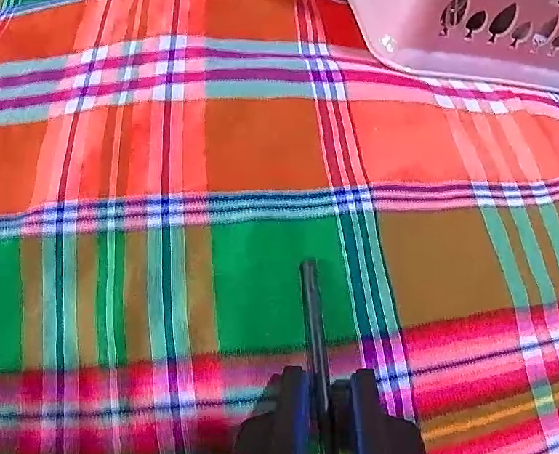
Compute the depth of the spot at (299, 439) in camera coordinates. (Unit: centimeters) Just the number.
9
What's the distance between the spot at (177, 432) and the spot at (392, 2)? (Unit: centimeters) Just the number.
19
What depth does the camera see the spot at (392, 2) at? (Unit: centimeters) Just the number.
18
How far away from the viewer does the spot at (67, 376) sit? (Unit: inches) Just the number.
5
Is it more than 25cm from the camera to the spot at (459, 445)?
No
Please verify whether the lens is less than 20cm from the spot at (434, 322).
Yes
